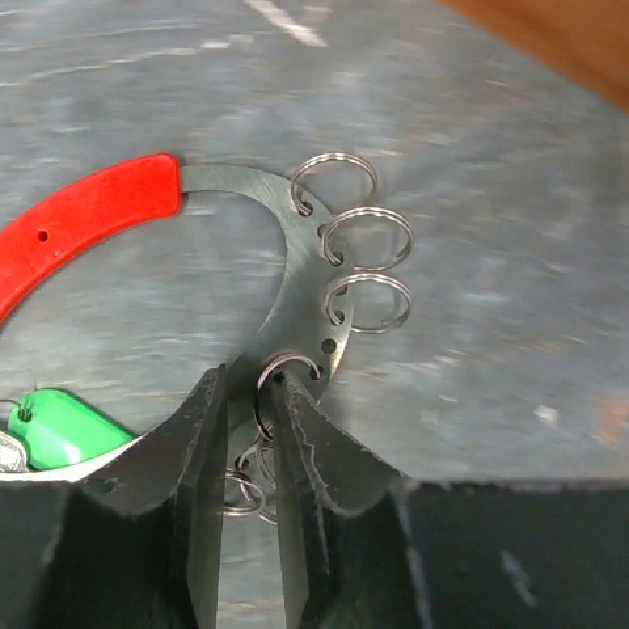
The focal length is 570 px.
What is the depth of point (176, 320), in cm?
15.8
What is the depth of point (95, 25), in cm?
15.6
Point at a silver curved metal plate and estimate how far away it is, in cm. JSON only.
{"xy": [294, 330], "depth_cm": 15.7}
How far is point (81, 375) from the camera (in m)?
0.158
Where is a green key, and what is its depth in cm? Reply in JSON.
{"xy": [59, 426], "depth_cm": 15.6}
